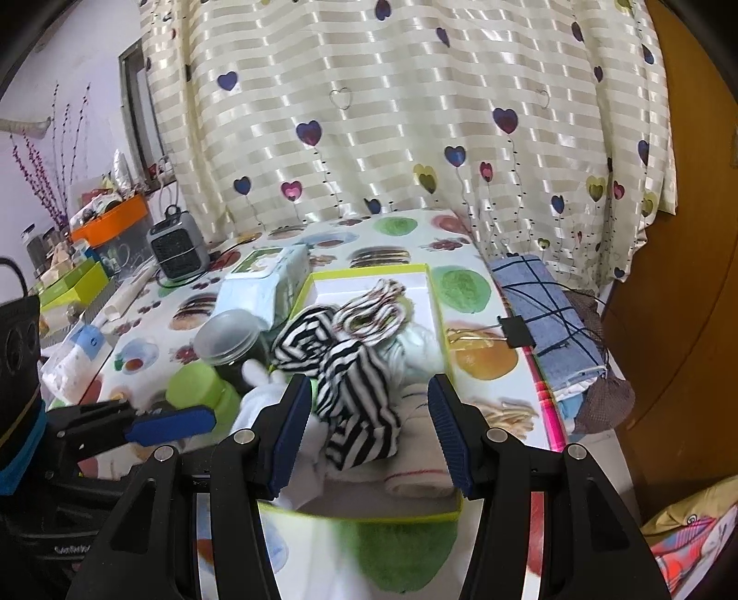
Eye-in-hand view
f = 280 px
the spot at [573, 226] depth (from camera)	58.3 cm
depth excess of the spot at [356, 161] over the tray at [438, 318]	29.4 cm
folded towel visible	yes
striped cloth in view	yes
